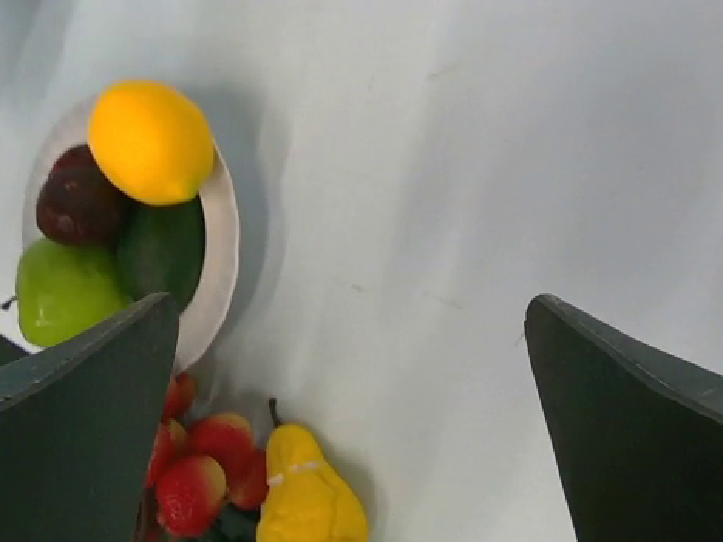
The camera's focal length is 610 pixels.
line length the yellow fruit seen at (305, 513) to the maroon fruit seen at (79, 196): 22.6 centimetres
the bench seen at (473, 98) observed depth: 33.9 centimetres
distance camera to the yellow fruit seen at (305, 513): 34.5 centimetres
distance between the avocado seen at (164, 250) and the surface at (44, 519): 30.5 centimetres
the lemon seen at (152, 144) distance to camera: 33.0 centimetres
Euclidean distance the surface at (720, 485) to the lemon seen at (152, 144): 31.7 centimetres
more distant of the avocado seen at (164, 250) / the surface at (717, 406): the avocado seen at (164, 250)
